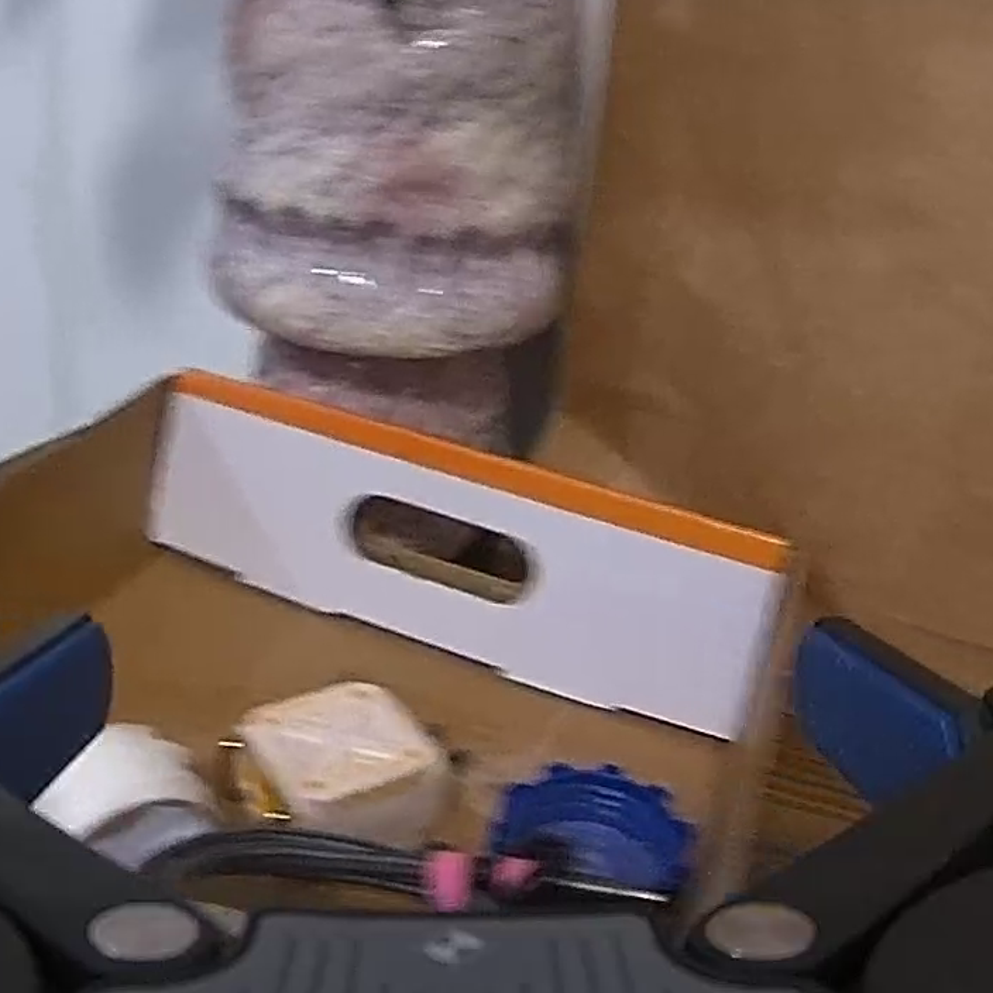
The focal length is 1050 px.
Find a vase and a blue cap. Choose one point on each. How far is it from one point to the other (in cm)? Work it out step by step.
Vase: at (402, 61), depth ≈ 31.4 cm
Blue cap: at (614, 825), depth ≈ 26.2 cm
Gap in the image plane ≈ 22.6 cm
Depth gap = 31.4 - 26.2 = 5.2 cm
Total distance = sqrt(gap in the image plane^2 + depth gap^2) = sqrt(22.6^2 + 5.2^2) = 23.2 cm
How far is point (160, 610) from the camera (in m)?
0.36
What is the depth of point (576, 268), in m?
0.38
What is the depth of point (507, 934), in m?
0.06
